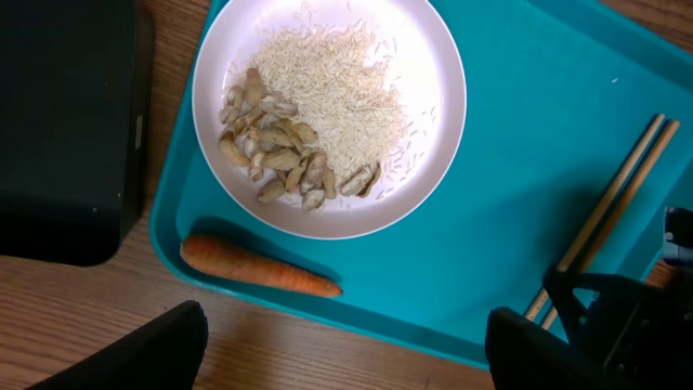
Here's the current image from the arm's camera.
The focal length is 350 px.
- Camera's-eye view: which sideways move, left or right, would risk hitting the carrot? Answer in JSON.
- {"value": "left"}
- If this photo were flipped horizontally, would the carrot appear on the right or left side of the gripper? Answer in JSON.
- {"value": "right"}
